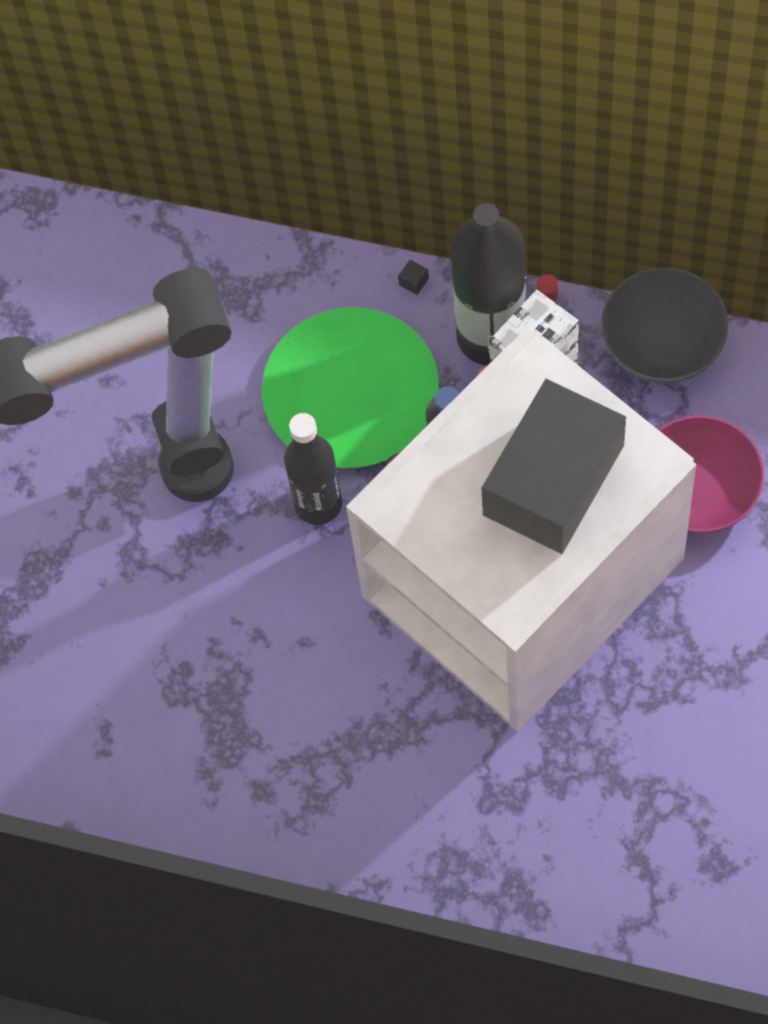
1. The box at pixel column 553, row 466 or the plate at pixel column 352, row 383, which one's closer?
box
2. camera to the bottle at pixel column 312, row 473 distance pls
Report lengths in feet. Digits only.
10.3
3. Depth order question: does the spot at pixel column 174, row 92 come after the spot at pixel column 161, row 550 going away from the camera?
Yes
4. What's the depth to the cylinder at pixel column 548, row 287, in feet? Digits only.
11.0
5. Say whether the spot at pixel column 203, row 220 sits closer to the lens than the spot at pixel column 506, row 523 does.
No
